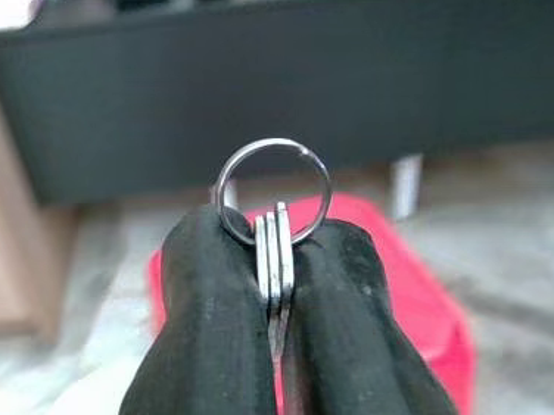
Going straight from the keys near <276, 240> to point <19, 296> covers 106.5 cm.
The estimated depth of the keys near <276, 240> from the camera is 8.9 cm.
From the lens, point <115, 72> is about 99.5 cm away.
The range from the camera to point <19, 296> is 103.4 cm.
